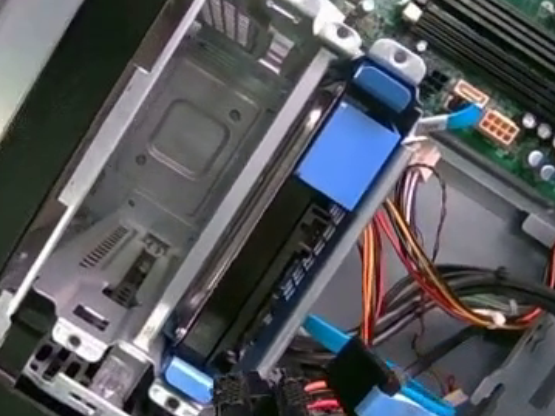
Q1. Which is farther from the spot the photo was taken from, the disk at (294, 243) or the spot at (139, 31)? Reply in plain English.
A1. My answer is the disk at (294, 243).

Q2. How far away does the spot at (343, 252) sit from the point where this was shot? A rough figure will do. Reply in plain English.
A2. Approximately 20 cm.

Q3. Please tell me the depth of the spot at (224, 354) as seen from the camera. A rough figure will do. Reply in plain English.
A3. About 20 cm from the camera.

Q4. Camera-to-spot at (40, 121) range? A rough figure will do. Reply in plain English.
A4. The depth is 16 cm.

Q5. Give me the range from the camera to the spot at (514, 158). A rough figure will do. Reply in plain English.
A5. Close to 34 cm.

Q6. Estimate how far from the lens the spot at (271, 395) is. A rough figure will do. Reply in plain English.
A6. 15 cm.

